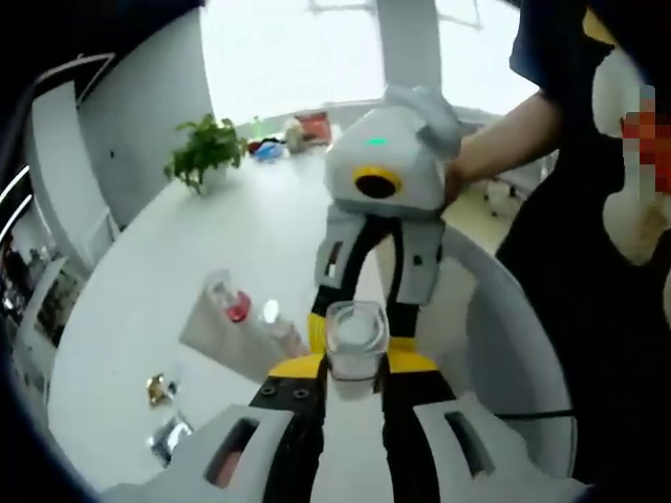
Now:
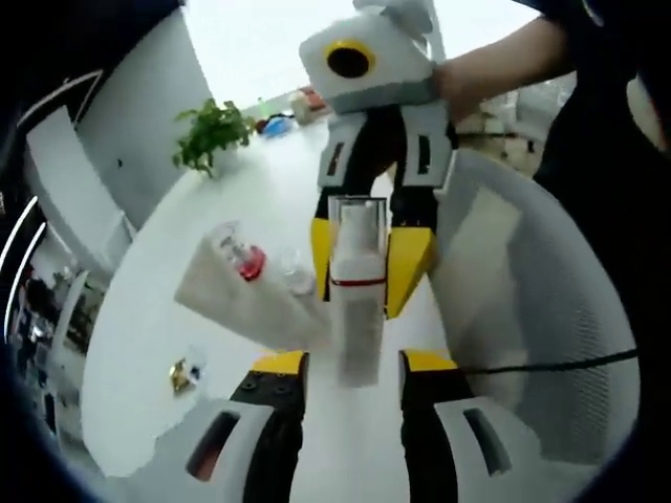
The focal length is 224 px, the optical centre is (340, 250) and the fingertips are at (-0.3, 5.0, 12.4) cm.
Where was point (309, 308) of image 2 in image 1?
[285, 348]
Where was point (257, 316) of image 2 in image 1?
[241, 354]
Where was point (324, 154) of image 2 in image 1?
[322, 249]
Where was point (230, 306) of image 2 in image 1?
[220, 346]
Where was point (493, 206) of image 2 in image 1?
[459, 276]
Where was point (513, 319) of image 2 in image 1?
[466, 368]
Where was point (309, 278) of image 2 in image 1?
[288, 326]
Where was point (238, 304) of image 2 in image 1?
[226, 343]
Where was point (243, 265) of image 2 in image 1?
[231, 309]
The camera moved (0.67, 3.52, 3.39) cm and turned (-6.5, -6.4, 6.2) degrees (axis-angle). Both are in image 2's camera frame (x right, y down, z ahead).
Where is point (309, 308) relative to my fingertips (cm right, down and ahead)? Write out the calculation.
Match in image 1: (285, 348)
Lens distortion: too large to triangulate
Depth by eye: about 25.7 cm
Right of the camera: about -3.6 cm
Down from the camera: about 6.8 cm
Offset = (right, down, depth) - fingertips = (-3.6, 6.8, 25.7) - (-0.3, 5.0, 12.4) = (-3.3, 1.8, 13.3) cm
Between the fingers? no
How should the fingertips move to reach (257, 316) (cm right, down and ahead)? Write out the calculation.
Match in image 1: (241, 354)
Lens distortion: too large to triangulate
Depth by eye: about 19.5 cm
Right of the camera: about -7.9 cm
Down from the camera: about 6.3 cm
Offset = (right, down, depth) - fingertips = (-7.9, 6.3, 19.5) - (-0.3, 5.0, 12.4) = (-7.6, 1.3, 7.1) cm
Between the fingers? no
